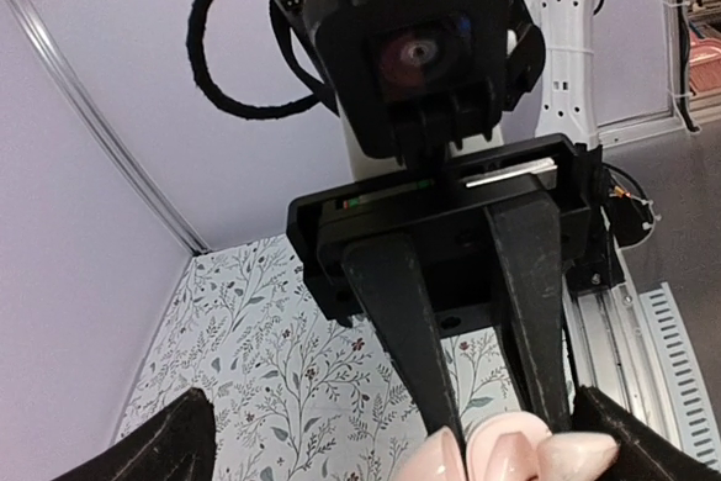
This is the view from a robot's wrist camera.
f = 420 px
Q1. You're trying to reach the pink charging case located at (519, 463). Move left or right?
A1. Right.

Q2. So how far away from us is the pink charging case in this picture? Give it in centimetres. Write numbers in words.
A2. Eight centimetres.

